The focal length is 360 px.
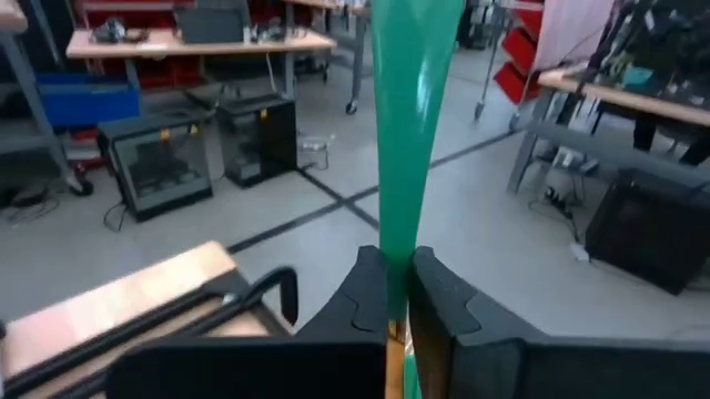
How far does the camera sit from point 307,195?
2334mm

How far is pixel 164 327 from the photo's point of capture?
1.646 ft

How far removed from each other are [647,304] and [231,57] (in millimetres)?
3252

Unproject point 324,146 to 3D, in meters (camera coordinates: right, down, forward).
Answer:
(-0.265, -0.442, 2.924)

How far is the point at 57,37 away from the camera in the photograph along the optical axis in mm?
3211

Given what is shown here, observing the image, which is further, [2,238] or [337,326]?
[2,238]

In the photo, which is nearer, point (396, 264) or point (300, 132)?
point (396, 264)

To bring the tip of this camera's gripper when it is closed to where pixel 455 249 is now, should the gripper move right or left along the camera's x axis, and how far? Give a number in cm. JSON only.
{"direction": "right", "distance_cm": 53.9}

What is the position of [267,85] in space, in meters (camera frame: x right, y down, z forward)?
(-0.775, -1.002, 3.113)

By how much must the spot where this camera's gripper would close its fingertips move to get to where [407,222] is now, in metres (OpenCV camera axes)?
(0.004, -0.013, -0.008)

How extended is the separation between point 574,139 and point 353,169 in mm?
1439

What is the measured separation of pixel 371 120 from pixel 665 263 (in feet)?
8.12

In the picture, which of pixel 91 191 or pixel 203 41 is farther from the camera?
pixel 203 41

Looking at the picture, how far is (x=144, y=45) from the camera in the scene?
235.0 centimetres

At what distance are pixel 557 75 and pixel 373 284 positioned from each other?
2.48 meters

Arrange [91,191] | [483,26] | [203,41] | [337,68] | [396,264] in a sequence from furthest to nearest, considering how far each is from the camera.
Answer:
[483,26] > [337,68] > [203,41] > [91,191] > [396,264]

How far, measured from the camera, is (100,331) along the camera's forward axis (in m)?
0.49

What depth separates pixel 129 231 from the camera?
1908 millimetres

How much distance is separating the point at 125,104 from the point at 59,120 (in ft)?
1.18

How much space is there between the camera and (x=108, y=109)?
221.9 centimetres

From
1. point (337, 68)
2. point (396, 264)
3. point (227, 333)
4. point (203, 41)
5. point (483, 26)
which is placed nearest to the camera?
point (396, 264)

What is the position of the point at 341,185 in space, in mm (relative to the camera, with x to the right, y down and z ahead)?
(-110, -107, 2468)

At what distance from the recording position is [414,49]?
8.7 centimetres

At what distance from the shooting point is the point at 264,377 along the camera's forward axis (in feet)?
0.12

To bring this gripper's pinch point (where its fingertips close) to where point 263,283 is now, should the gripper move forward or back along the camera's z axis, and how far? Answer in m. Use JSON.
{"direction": "forward", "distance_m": 0.439}

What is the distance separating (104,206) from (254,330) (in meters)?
2.04

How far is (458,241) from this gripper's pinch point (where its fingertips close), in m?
2.06
